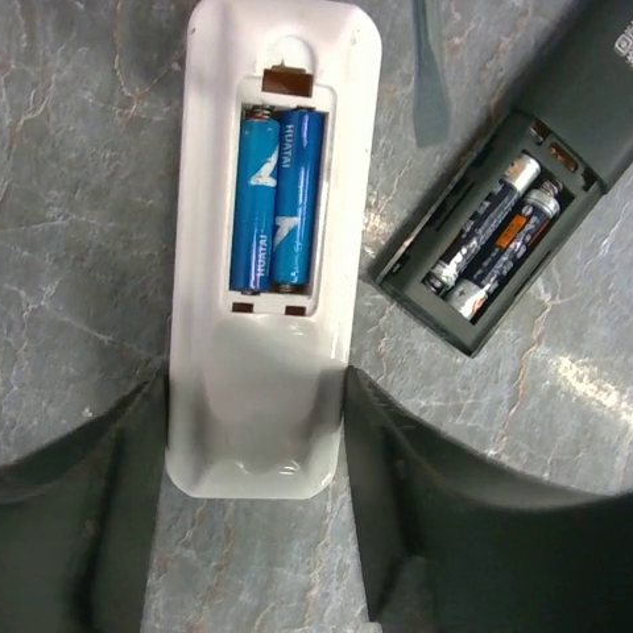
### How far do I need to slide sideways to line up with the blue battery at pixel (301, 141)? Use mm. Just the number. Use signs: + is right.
12

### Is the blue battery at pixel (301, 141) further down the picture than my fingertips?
no

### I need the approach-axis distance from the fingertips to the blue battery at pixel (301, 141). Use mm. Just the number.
33

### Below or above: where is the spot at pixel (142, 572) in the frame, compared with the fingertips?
below

